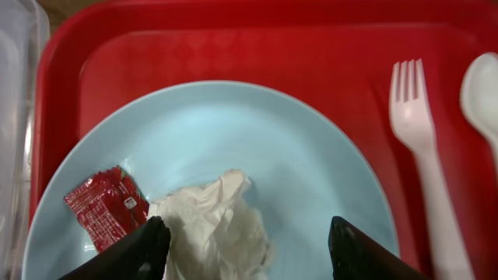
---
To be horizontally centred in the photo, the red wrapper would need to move right.
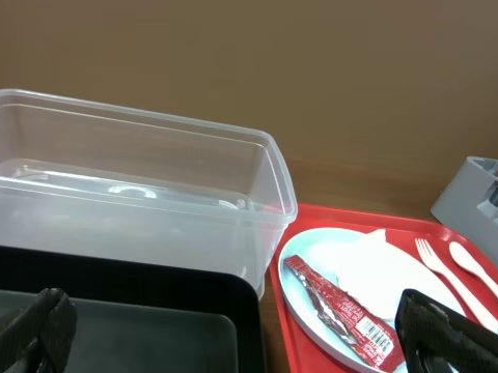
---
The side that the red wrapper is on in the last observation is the right.
